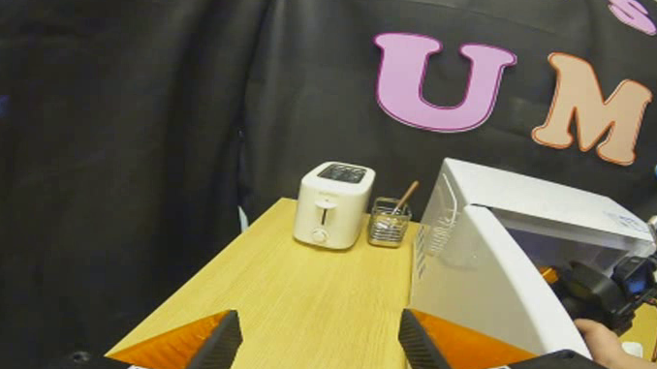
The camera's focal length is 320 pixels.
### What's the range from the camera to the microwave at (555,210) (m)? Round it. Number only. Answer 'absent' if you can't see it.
0.32

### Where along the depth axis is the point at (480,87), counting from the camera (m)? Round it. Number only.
0.60

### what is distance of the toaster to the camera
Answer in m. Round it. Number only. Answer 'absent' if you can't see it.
0.53

